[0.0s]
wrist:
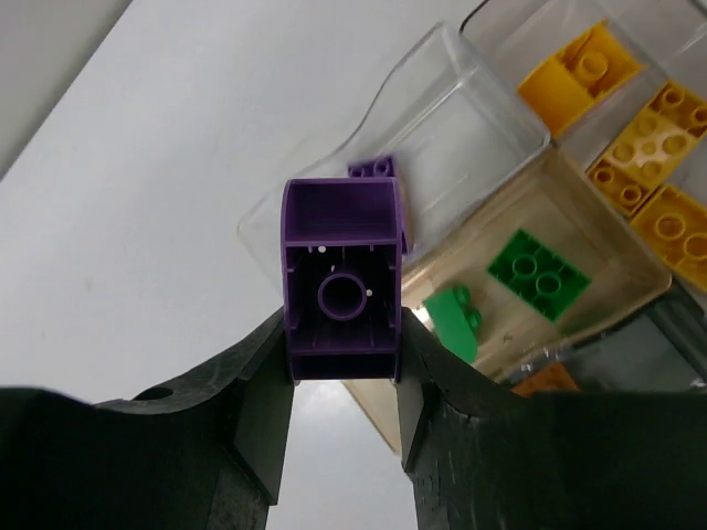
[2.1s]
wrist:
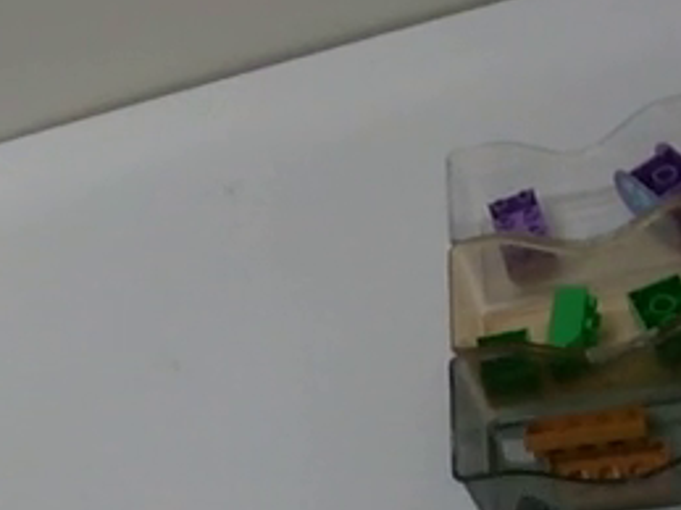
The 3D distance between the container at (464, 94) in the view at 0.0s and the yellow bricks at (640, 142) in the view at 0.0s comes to 0.102 metres.
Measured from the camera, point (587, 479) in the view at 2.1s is 0.541 metres away.
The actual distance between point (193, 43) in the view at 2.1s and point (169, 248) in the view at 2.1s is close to 0.204 metres.
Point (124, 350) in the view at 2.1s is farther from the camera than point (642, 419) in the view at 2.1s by 0.205 metres.
